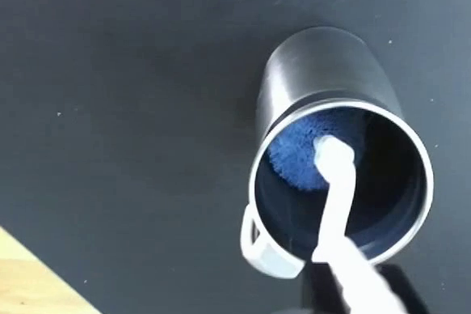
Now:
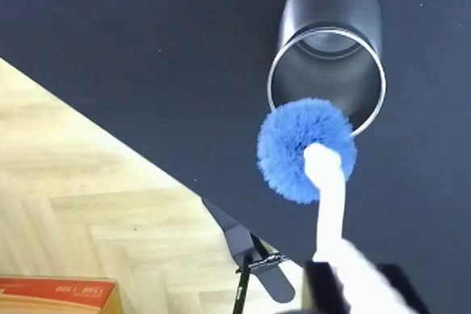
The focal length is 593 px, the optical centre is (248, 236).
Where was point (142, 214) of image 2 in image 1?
[33, 288]
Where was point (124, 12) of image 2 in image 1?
[18, 58]
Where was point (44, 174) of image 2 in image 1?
out of view
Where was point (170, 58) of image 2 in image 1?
[72, 126]
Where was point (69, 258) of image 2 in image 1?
out of view
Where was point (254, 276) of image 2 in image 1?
out of view
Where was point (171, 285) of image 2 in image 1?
out of view
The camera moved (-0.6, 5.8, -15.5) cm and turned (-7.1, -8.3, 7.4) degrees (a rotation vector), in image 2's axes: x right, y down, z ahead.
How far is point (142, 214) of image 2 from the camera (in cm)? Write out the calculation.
In image 1: (33, 288)
Lens distortion: small
With the camera's turn undone = (33, 288) rotated by (7.1, 8.3, -7.4) degrees = (130, 234)
Parallax in y = 234 - 214 = 20 px
Pixels from centre = 234 - 236 = -2 px
Depth = (focal length * move down - pixels from centre * move ahead) / parallax = (593 * 5.8 - (-2) * (-15.5)) / 20 = (3439.4 - 31) / 20 = 3408.4 / 20 = 170.4 cm
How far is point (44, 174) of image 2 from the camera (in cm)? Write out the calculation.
In image 1: out of view, so can't triangulate
Estimated depth: about 168.1 cm
